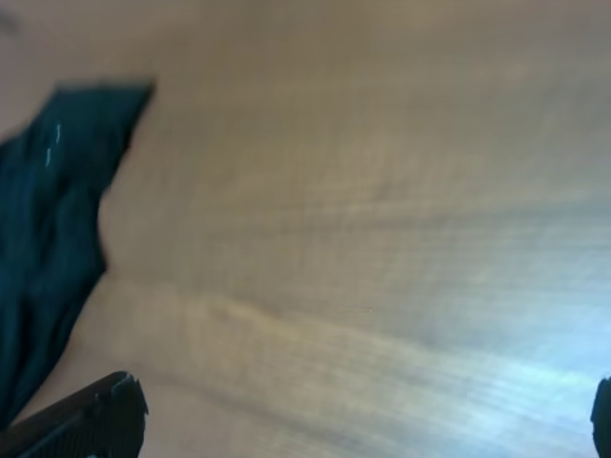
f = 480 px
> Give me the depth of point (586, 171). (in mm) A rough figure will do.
303
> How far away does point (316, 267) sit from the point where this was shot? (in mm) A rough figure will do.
394
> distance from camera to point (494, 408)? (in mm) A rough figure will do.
289
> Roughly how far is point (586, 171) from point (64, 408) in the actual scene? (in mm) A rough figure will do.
326
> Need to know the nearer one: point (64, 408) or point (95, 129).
point (64, 408)
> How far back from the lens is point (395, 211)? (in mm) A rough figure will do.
373
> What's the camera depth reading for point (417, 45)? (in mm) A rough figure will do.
415
